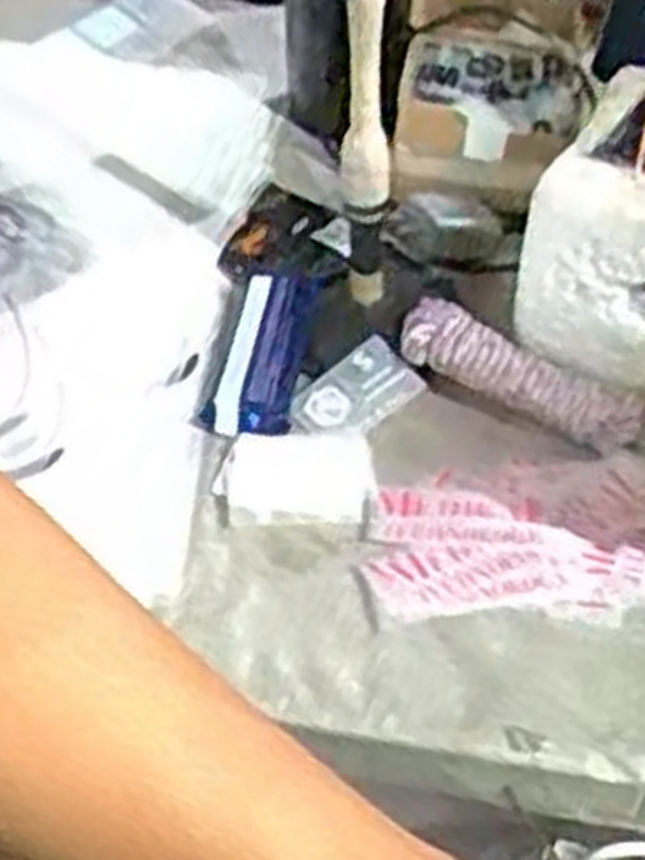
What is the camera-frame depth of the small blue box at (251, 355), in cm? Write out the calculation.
Edges: (275, 273), (237, 436)
Physical span parallel to the image plane ≈ 9.0 cm
Span in the image = sqrt((275 - 237)^2 + (436 - 273)^2) = 167 px
Focal length ≈ 1400 px
Depth = focal length * physical span / span in the image = 1400 * 9.0 / 167 = 75.4 cm
